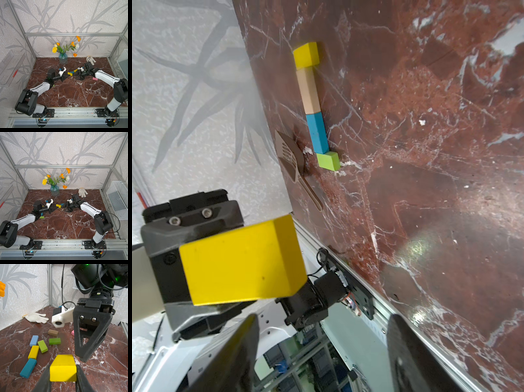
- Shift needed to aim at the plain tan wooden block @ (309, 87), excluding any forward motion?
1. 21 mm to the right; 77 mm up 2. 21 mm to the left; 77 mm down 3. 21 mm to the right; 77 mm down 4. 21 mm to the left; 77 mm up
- 4. 21 mm to the left; 77 mm up
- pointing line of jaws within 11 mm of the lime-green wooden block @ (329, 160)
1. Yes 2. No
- 2. No
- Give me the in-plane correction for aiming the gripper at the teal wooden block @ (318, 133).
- 9 mm to the left; 16 mm up
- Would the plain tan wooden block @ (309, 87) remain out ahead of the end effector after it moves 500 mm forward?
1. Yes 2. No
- 2. No
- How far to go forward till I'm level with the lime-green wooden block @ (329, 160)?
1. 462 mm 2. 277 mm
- 2. 277 mm
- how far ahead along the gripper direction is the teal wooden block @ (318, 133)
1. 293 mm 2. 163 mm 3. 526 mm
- 1. 293 mm
